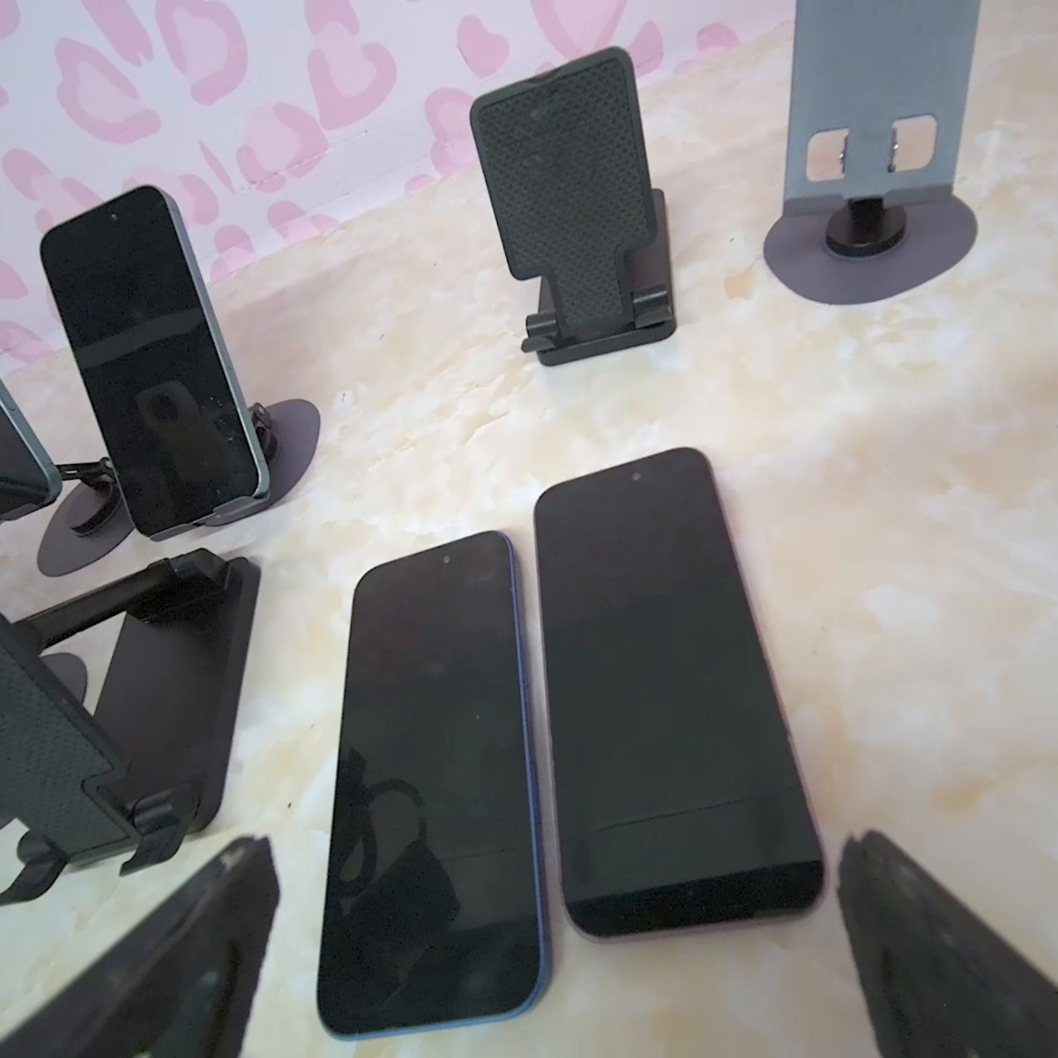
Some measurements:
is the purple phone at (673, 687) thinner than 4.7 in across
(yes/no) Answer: yes
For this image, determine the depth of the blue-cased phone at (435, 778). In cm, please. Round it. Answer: About 19 cm from the camera.
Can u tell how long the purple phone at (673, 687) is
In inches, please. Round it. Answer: About 6 in.
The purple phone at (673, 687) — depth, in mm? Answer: Estimated at 185 mm.
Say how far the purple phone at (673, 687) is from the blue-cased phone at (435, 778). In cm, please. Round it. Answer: Estimated: 8 cm.
